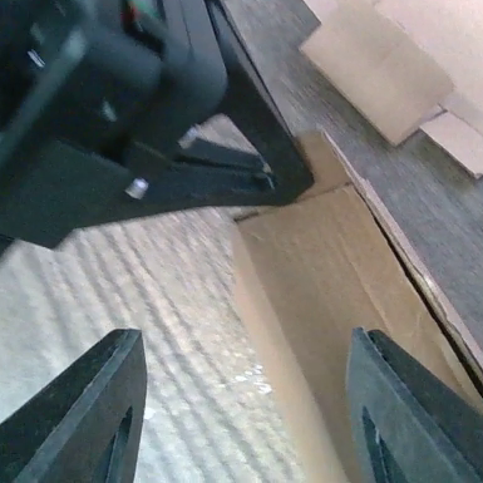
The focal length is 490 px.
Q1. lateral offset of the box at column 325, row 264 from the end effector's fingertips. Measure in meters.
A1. 0.027 meters to the right

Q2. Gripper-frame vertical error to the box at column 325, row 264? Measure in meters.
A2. 0.024 meters down

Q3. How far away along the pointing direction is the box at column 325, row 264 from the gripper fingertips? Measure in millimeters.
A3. 67 millimeters

